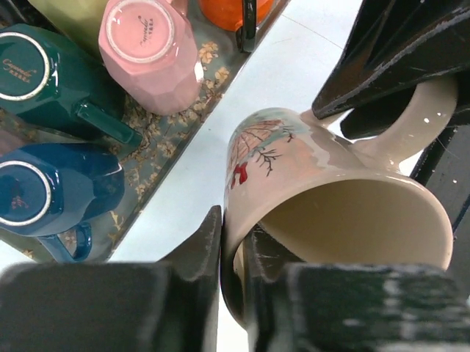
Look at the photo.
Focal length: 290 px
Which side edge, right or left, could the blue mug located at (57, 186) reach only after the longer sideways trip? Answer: Right.
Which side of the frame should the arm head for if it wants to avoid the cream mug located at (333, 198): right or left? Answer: Left.
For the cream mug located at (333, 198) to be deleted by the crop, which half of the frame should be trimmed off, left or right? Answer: Right.
